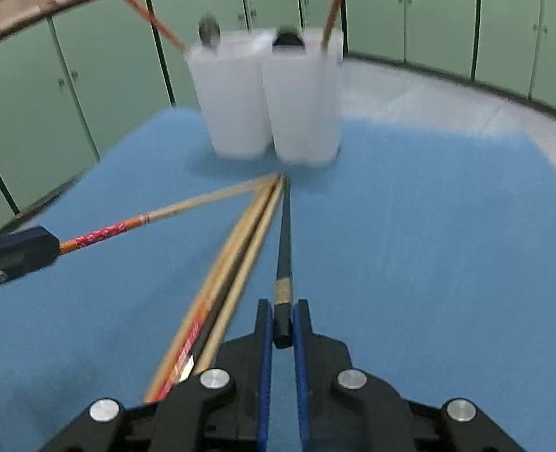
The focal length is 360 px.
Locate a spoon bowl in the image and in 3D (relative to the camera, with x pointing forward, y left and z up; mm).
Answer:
(210, 32), at (332, 73, 206)

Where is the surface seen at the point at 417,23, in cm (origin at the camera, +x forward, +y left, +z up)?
(175.7, -83.9, 122.0)

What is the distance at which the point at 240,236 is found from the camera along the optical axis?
28.5 centimetres

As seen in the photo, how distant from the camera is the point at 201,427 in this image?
2.42 inches

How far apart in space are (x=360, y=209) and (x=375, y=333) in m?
0.122

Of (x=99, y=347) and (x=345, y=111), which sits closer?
(x=99, y=347)

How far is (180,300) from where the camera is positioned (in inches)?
9.72

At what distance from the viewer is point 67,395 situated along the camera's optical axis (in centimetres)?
19.1

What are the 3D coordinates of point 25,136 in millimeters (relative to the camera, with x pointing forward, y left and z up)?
(1108, 1005, 353)

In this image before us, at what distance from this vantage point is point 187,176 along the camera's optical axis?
370mm

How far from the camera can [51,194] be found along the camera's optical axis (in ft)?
4.245

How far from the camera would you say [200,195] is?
0.338 m

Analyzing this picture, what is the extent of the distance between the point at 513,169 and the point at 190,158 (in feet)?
1.207

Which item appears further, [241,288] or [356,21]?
[356,21]

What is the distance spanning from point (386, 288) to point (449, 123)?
1.486m

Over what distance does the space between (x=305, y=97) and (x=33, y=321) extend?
311 mm

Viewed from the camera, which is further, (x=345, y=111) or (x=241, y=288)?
(x=345, y=111)

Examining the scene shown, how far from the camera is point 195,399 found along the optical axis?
0.227 ft
